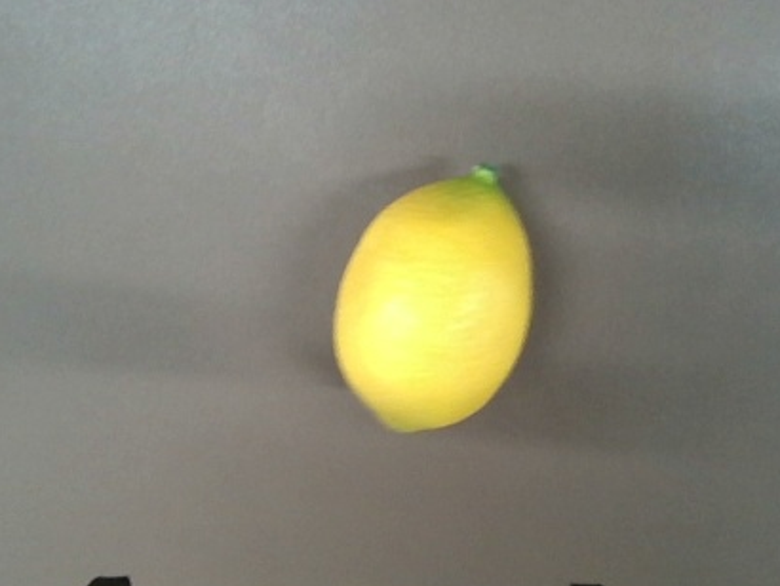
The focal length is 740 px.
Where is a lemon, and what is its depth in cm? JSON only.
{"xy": [434, 303], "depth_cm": 21.0}
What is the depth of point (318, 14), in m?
0.242
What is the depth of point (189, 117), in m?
0.254
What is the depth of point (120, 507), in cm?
30.5
